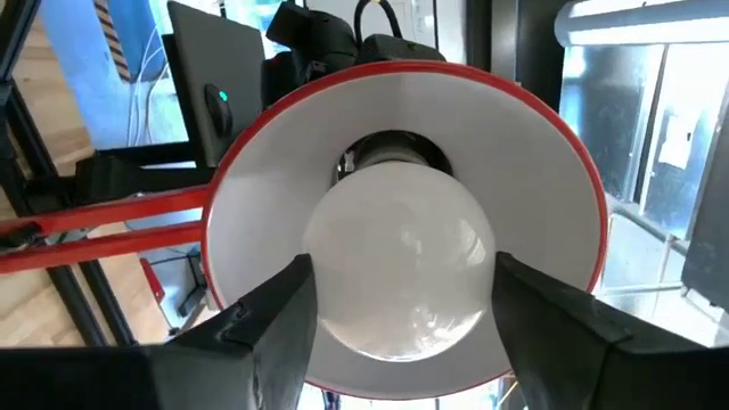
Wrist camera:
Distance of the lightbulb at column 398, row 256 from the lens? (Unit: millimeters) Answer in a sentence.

The camera depth at the lightbulb at column 398, row 256 is 93mm.

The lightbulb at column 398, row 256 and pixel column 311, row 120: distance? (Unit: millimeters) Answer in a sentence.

In the real scene, the lightbulb at column 398, row 256 and pixel column 311, row 120 are separated by 63mm, point to point.

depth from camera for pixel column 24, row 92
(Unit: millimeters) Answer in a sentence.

Pixel column 24, row 92 is at a depth of 570mm.

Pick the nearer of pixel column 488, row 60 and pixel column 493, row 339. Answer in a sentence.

Of the two, pixel column 488, row 60 and pixel column 493, row 339, the one nearest the camera is pixel column 493, row 339.

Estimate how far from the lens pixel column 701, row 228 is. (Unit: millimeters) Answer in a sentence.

Measured from the camera, pixel column 701, row 228 is 1663mm away.

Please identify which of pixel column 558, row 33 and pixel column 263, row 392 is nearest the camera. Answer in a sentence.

Of pixel column 558, row 33 and pixel column 263, row 392, nearest the camera position is pixel column 263, row 392.

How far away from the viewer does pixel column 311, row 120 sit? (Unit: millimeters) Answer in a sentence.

Pixel column 311, row 120 lies at roughly 130mm from the camera.

